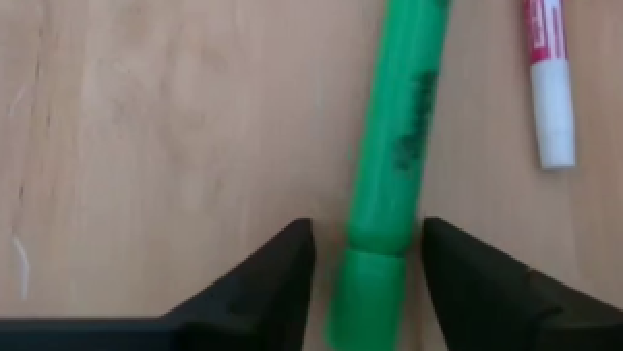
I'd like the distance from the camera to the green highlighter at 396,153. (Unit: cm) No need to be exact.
9

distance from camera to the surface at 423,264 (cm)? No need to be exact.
11

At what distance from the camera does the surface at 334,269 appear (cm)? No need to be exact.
11

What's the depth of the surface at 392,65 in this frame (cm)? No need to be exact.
10

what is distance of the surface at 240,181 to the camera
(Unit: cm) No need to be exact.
11

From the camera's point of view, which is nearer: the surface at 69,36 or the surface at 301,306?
surface at 301,306

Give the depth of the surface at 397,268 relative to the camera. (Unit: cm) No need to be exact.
10

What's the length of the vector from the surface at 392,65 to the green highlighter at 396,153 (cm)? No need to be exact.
2

